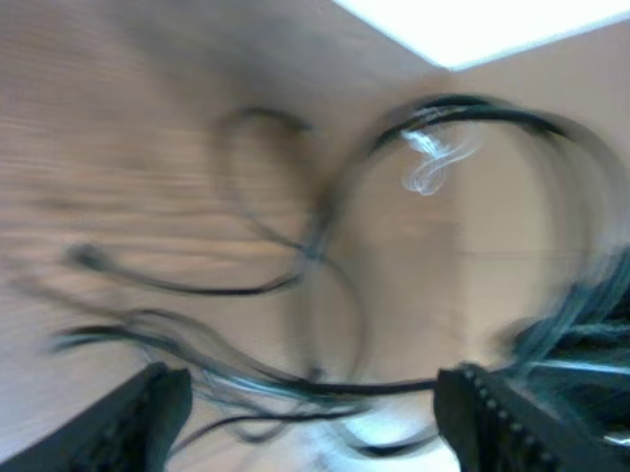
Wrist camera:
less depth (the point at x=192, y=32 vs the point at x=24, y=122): point at x=24, y=122
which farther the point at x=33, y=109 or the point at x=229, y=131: point at x=229, y=131
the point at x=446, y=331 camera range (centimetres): 86.3
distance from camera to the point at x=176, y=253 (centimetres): 37.3
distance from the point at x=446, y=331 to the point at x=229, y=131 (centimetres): 63.4
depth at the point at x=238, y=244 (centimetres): 43.1
